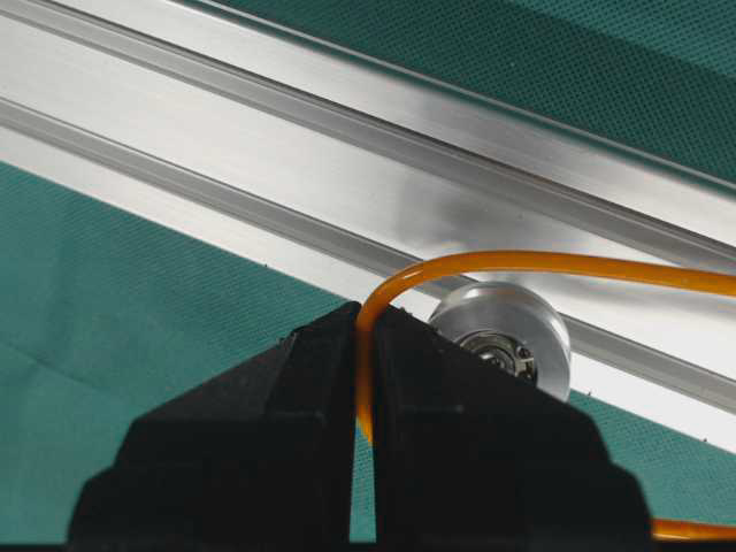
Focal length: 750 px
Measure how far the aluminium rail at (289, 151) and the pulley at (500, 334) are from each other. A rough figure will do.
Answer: 3 in.
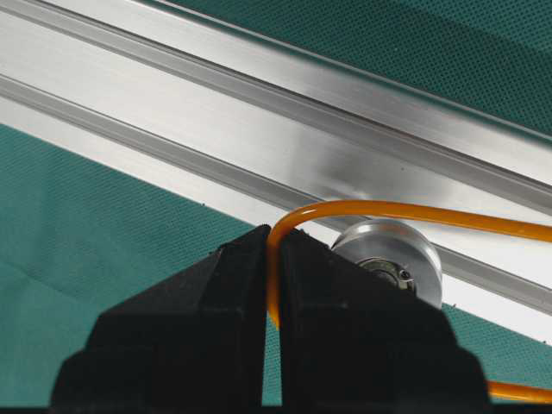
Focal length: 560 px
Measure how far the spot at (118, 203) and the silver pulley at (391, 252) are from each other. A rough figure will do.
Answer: 5 in.
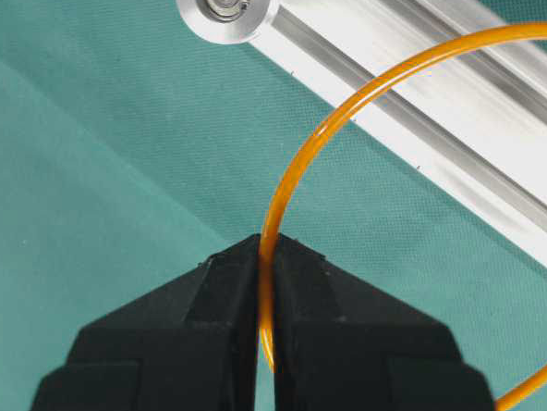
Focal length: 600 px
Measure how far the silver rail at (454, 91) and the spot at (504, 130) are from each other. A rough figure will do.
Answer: 1 in.
